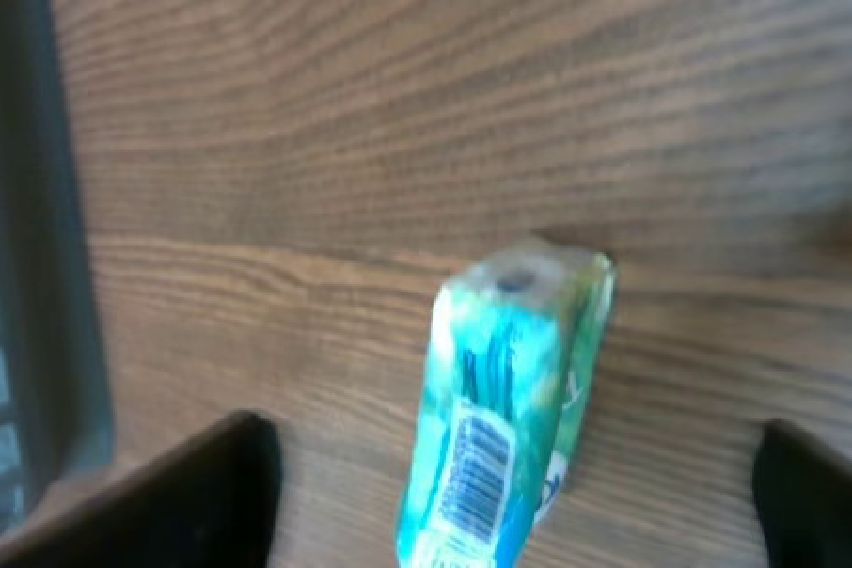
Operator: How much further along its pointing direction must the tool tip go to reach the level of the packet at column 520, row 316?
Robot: About 0.030 m.
